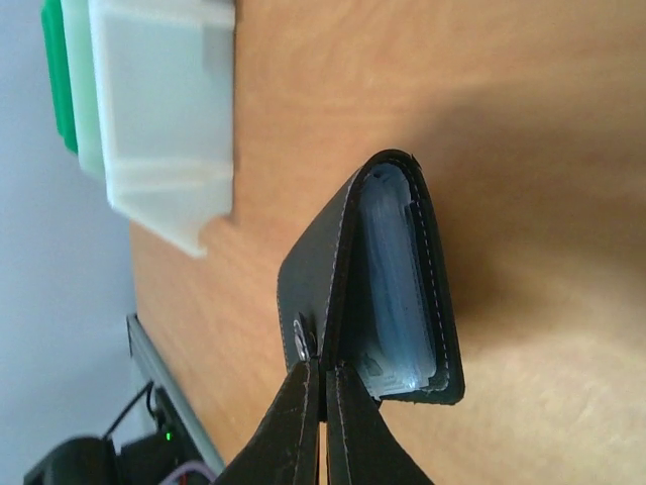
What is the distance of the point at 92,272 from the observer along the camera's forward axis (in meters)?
0.669

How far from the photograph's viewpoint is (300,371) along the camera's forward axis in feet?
0.274

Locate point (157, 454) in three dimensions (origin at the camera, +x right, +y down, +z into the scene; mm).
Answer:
(-186, 246, 451)

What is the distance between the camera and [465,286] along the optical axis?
0.132 meters

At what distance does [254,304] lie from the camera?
272 millimetres

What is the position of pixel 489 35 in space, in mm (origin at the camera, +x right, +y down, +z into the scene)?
(49, -59, 114)

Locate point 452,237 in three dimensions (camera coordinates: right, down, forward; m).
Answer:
(0.045, -0.001, 0.134)

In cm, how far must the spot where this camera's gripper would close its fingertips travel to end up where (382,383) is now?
3.3

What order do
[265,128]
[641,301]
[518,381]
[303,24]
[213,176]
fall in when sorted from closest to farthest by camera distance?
[641,301], [518,381], [303,24], [265,128], [213,176]

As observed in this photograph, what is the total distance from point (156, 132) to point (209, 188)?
48mm

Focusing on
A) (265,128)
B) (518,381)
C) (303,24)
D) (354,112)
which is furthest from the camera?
(265,128)

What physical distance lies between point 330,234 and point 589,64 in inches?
3.00

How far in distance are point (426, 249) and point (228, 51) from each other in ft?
0.638

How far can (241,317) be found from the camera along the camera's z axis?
0.294 metres

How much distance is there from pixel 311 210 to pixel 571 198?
0.121 metres

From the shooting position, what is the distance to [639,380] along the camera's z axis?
3.76 inches

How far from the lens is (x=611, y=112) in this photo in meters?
0.093

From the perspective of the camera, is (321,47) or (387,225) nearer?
(387,225)

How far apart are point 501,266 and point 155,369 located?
0.564 m

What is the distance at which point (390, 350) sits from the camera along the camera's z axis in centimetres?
11.9

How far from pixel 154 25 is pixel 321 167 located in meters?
0.119

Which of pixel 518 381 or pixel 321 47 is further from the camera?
pixel 321 47

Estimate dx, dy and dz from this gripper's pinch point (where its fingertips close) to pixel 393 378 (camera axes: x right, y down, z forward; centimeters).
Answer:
(2.1, 0.8, 2.3)

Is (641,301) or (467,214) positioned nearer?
(641,301)

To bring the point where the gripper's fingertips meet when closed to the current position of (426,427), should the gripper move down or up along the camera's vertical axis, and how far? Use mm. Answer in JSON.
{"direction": "down", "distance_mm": 40}

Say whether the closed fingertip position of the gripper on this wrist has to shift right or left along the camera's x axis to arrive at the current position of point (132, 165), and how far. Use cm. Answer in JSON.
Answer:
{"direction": "left", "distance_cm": 10.5}

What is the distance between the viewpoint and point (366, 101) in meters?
0.159
